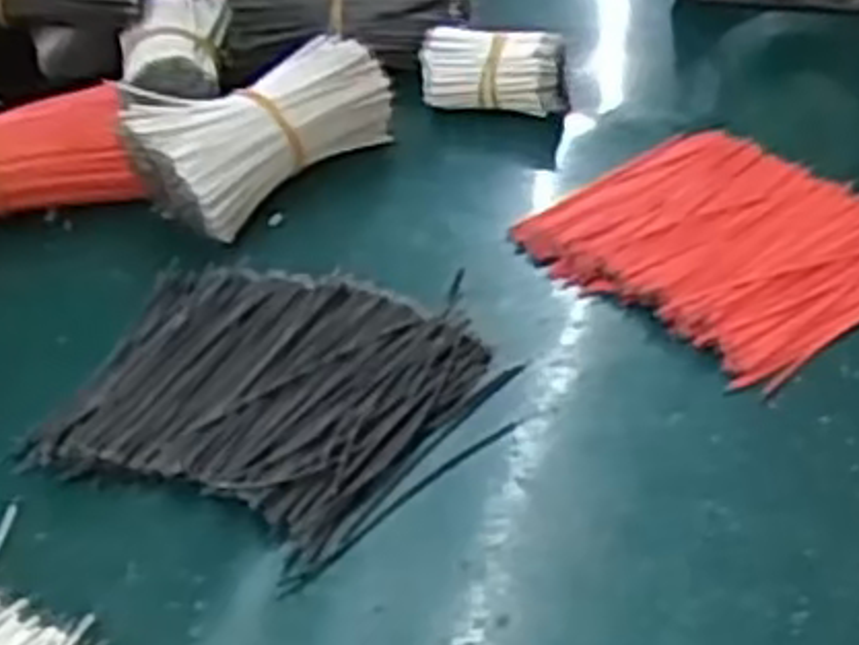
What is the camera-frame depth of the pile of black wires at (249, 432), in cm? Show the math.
Edges: (23, 460), (519, 369)
Physical span across the view: about 14.3 cm
Apparent span = sqrt((519 - 23)^2 + (460 - 369)^2) = 504 px
Focal length: about 1340 px
Distance = focal length * physical span / apparent span = 1340 * 14.3 / 504 = 38.0 cm
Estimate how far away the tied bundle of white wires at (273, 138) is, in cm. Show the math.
Edges: (133, 162), (393, 95)
Physical span across the view: about 9.2 cm
Apparent span = sqrt((393 - 133)^2 + (162 - 95)^2) = 268 px
Distance = focal length * physical span / apparent span = 1340 * 9.2 / 268 = 46.0 cm
